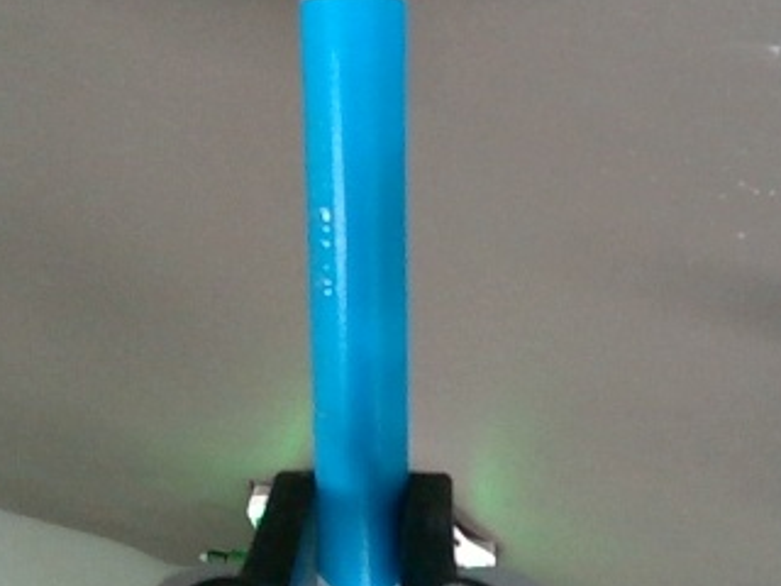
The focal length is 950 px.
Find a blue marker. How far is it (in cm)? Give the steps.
Position in the image: (352, 3)
Edges: (314, 372), (407, 371)
Size in the image = sqrt((407 - 314)^2 + (372 - 371)^2) = 93 px
Real size ≈ 1.4 cm
Distance from the camera = focal length * real size / size in the image = 950 * 1.4 / 93 = 14.3 cm
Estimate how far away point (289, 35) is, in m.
0.39
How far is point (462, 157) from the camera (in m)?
0.42
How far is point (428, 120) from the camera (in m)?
0.41
